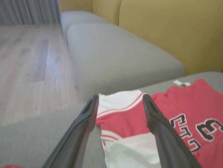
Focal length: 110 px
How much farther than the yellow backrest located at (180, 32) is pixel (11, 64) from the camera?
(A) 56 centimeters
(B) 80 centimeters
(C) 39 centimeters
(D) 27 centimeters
A
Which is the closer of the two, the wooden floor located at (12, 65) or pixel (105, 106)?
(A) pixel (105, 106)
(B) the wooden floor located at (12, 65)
A
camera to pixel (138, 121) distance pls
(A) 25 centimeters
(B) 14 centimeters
A
